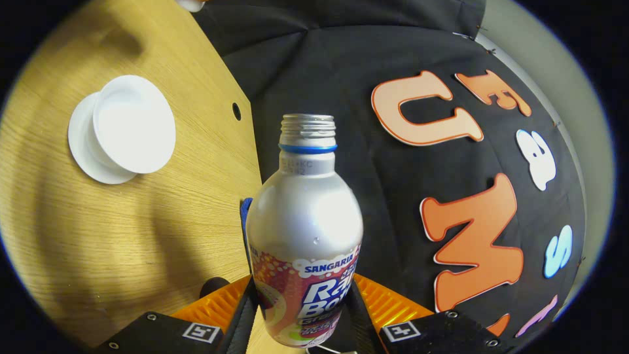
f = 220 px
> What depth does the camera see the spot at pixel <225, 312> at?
0.075 meters
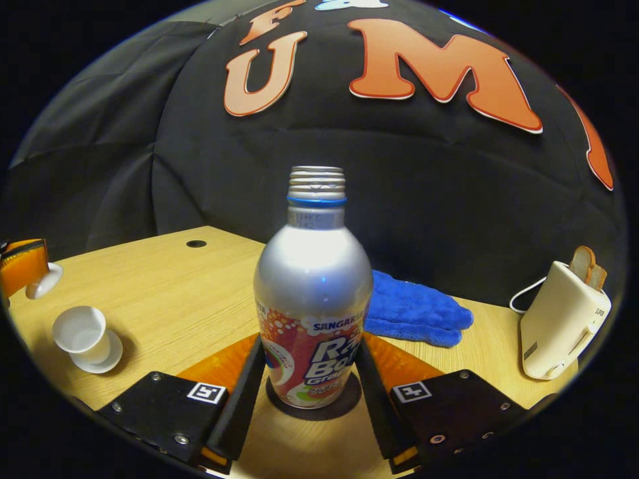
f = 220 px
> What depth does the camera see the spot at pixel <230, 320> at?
0.243 meters
